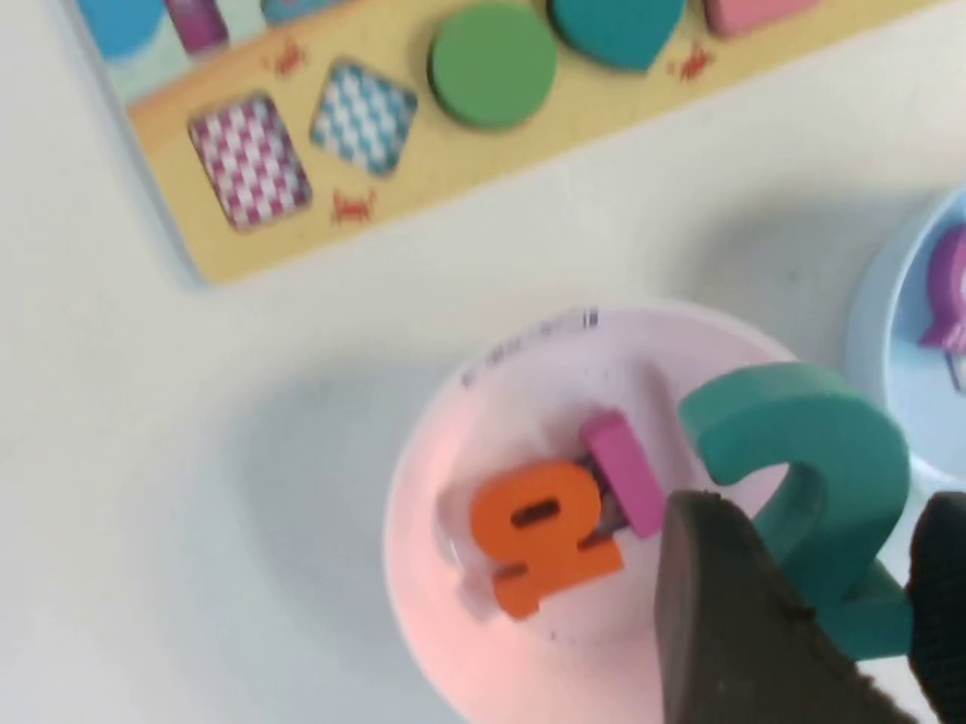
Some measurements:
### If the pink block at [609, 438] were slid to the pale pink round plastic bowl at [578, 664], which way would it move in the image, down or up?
down

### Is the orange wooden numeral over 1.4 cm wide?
yes

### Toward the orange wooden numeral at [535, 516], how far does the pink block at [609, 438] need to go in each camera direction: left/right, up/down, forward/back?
left by 2.0 cm / down by 2.2 cm / forward by 0.6 cm

